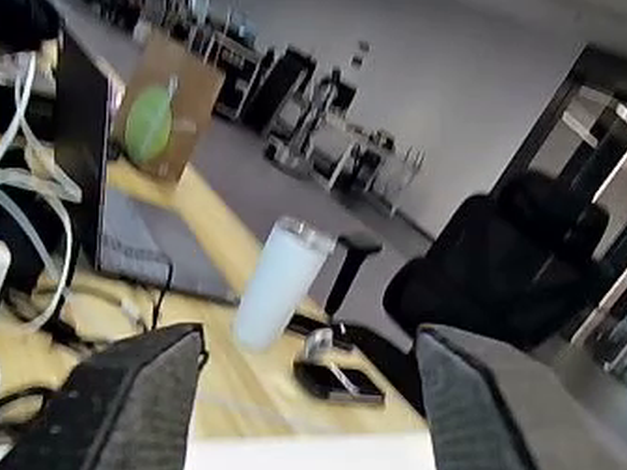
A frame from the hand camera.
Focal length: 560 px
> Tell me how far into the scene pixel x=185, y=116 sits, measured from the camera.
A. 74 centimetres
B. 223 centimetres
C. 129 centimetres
C
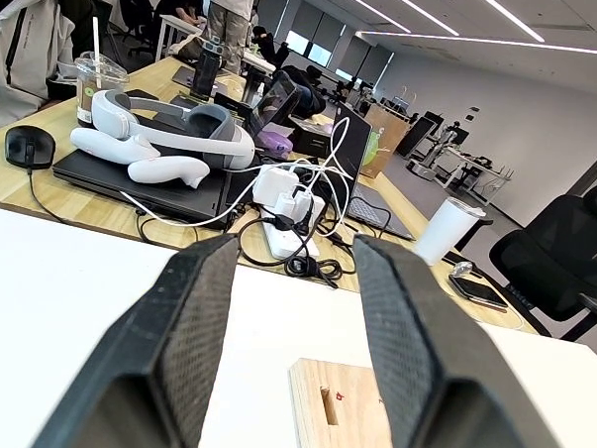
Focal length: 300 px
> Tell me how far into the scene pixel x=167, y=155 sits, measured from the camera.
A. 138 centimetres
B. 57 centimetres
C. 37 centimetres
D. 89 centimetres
B
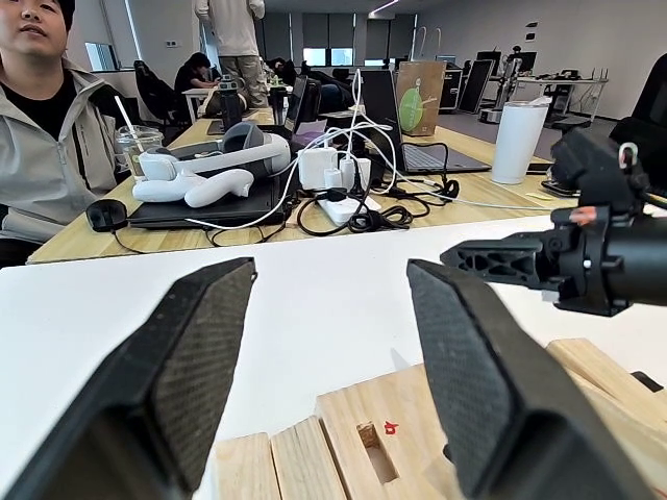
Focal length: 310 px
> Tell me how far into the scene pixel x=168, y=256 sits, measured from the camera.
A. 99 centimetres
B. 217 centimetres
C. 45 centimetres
C
